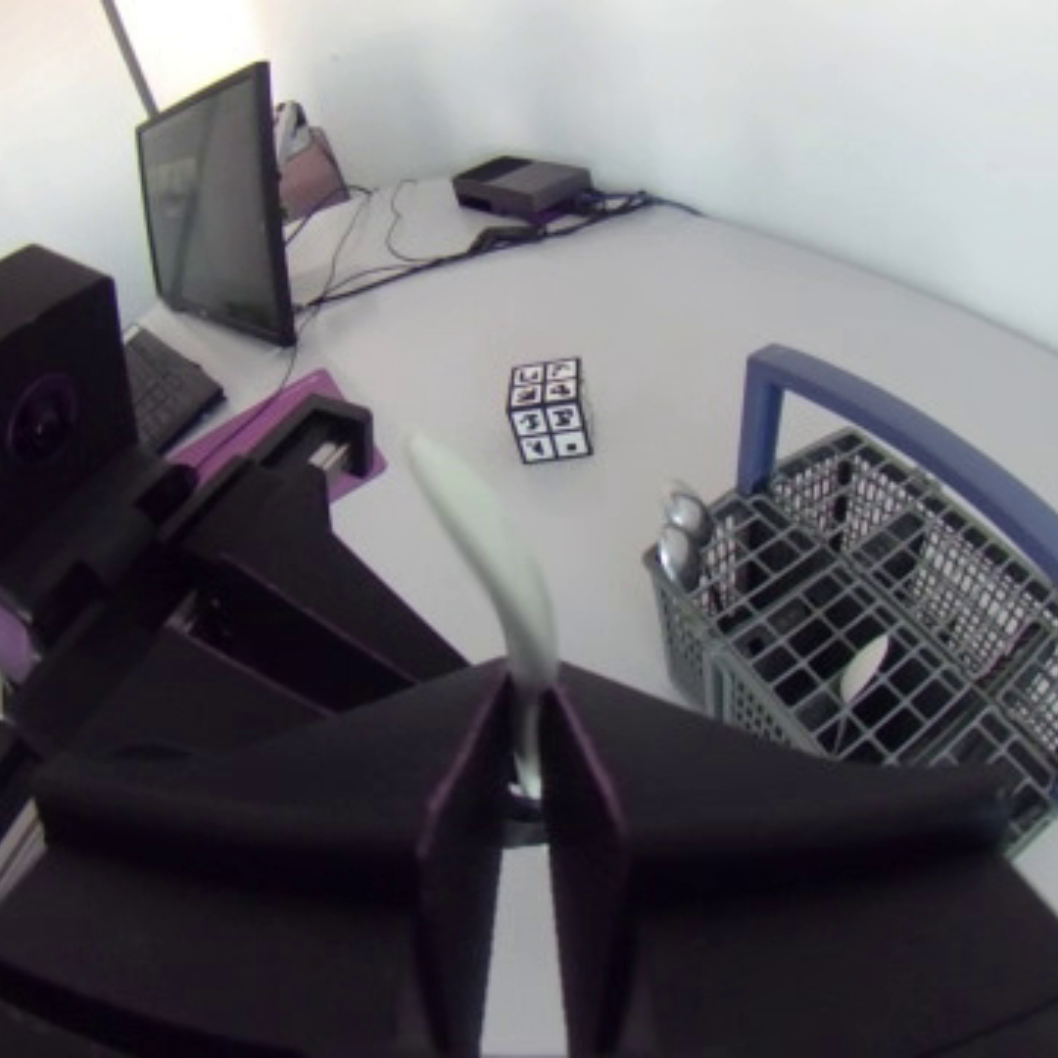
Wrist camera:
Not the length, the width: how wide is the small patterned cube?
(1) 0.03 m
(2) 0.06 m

(2) 0.06 m

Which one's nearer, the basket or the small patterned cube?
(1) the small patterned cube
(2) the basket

(2) the basket

